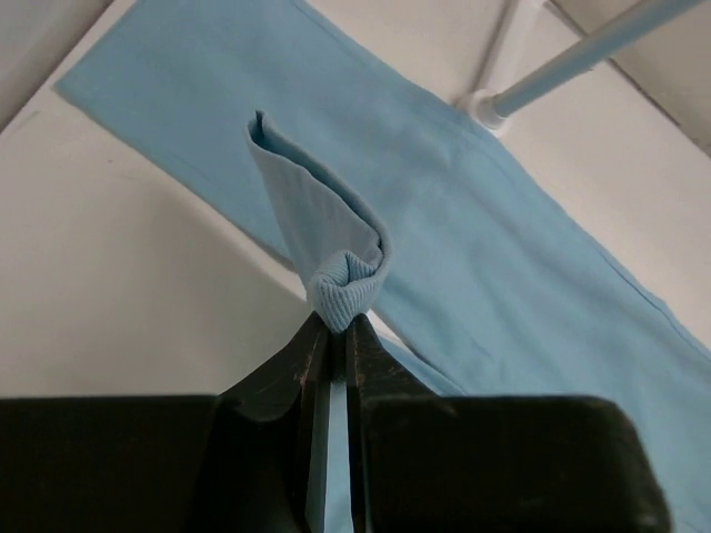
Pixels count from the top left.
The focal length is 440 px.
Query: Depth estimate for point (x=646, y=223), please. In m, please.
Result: 0.562m.
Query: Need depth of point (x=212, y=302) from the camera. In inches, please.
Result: 14.8in.
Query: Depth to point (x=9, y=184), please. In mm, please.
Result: 334mm.
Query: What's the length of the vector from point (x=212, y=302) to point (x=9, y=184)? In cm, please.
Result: 17.8cm.
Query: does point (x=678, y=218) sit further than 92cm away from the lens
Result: No.
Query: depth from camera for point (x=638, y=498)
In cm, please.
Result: 3.0cm.
